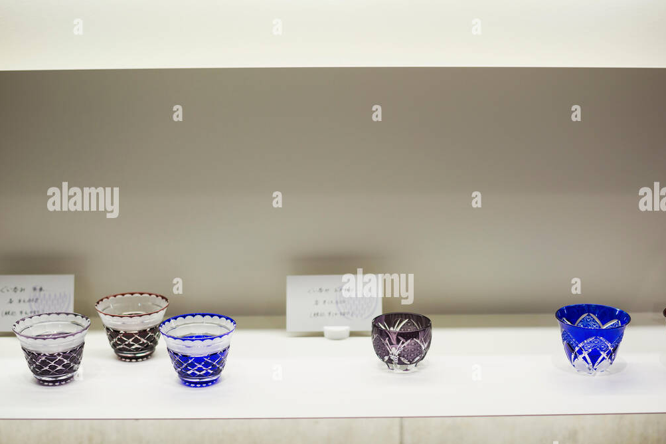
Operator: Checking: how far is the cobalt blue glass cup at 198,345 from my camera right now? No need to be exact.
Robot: 969mm
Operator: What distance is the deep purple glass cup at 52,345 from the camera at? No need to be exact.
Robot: 971mm
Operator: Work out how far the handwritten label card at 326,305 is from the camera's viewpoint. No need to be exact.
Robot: 1119mm
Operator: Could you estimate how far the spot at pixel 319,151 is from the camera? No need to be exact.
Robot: 1114mm
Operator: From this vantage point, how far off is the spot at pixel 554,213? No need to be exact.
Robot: 1141mm
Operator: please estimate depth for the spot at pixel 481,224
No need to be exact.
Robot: 1143mm
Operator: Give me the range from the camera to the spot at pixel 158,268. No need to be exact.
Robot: 1143mm
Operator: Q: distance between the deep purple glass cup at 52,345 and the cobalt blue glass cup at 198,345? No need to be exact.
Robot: 127mm
